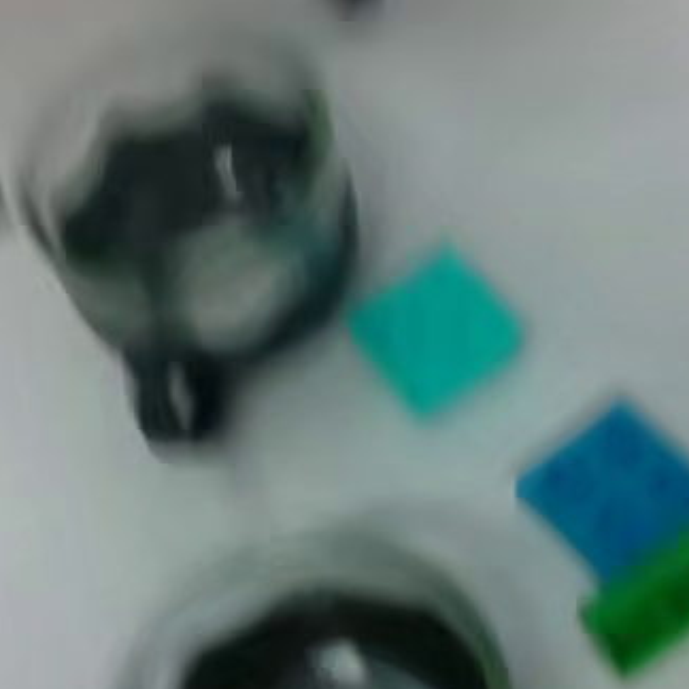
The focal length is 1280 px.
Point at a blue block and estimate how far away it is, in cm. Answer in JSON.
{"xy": [615, 490], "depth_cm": 26.8}
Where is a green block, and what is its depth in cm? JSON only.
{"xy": [651, 607], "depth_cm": 24.9}
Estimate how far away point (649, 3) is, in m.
0.336
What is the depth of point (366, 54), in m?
0.348
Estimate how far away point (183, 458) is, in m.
0.298
